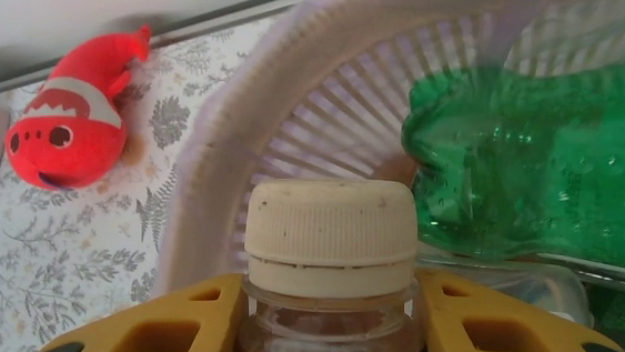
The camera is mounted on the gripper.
**Which of the bottle at pixel (505, 195) or the white ribbed cap at pixel (322, 238) would a ball rolled straight from the camera at constant speed take longer to hit, if aimed at each in turn?
[A] the white ribbed cap
[B] the bottle**
[B]

**If the arm slides the white ribbed cap at pixel (322, 238) to the left in the image, does that move it toward or away from the bottle at pixel (505, 195)?
[A] toward
[B] away from**
[B]

**Splitting the image with a vertical line between the white ribbed cap at pixel (322, 238) and the bottle at pixel (505, 195), is the bottle at pixel (505, 195) in the right or left part?
[A] right
[B] left**
[A]

**In a depth image where larger numbers mean farther from the camera, which would have the smaller value, the white ribbed cap at pixel (322, 238) or the bottle at pixel (505, 195)?
[A] the bottle
[B] the white ribbed cap**
[B]

